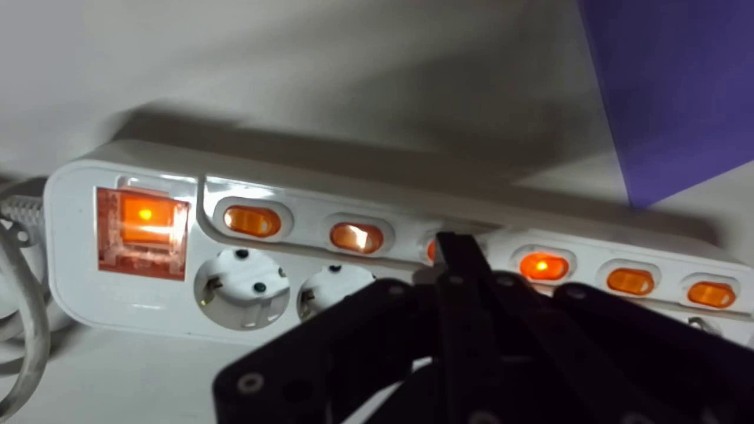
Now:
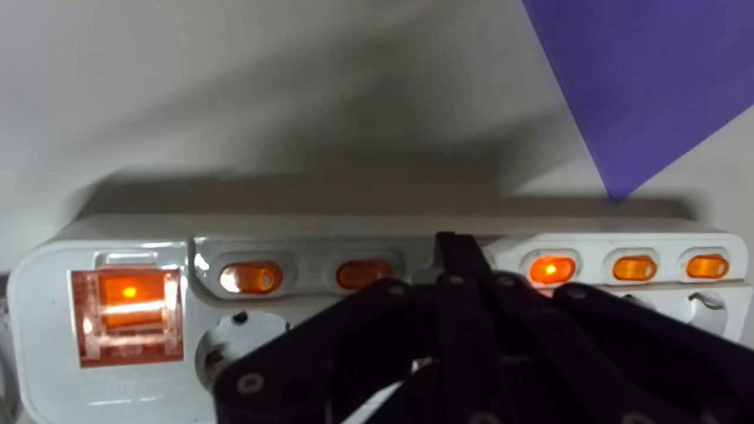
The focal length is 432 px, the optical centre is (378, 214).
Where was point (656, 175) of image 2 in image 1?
[684, 191]
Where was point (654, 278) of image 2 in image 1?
[649, 294]
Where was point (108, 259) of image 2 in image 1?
[129, 182]
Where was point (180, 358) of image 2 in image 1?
[182, 278]
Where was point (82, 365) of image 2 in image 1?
[100, 267]
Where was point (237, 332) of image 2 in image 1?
[237, 266]
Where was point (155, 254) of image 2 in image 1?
[169, 185]
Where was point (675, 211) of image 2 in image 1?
[697, 232]
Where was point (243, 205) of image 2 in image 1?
[260, 152]
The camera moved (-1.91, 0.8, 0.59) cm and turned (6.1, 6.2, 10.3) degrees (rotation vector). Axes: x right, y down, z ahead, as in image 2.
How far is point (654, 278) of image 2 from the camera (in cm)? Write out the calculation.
Match in image 1: (649, 294)
Lens distortion: small
With the camera's turn undone = (649, 294) rotated by (-6.1, -6.2, -10.3) degrees = (606, 292)
Parallax in x = 606 − 654 = -48 px
Pixels from centre = 606 − 378 = 228 px
Depth = (focal length × move right − pixels from centre × move ahead) / parallax = (432 × (-1.91) − 228 × 0.59) / (-48) = (-825.12 − 134.52) / (-48) = -959.64 / (-48) = 20.0 cm
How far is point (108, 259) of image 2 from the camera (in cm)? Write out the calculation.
Match in image 1: (129, 182)
Lens distortion: small
With the camera's turn undone = (129, 182) rotated by (-6.1, -6.2, -10.3) degrees = (64, 280)
Parallax in x = 64 − 108 = -44 px
Pixels from centre = 64 − 378 = -314 px
Depth = (focal length × move right − pixels from centre × move ahead) / parallax = (432 × (-1.91) − (-314) × 0.59) / (-44) = (-825.12 − (-185.26)) / (-44) = -639.86 / (-44) = 14.5 cm
